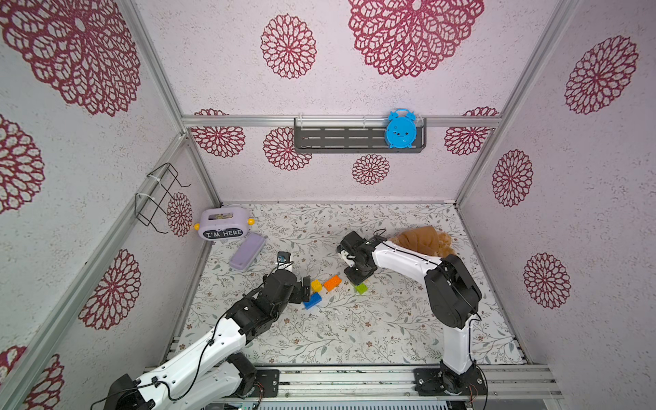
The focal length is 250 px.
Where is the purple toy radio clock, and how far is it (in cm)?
(228, 222), 104.0 cm
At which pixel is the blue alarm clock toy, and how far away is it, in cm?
(400, 130), 90.4 cm
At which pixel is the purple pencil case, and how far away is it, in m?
(244, 256), 1.011 m
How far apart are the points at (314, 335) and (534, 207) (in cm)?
83.0
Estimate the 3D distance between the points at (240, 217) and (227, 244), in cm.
13.3
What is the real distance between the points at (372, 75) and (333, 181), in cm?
47.4
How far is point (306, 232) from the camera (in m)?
1.132
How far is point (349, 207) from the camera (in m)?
1.221
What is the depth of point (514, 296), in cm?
92.1
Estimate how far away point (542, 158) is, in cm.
80.8
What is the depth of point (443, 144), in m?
1.052
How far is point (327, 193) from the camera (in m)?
1.252
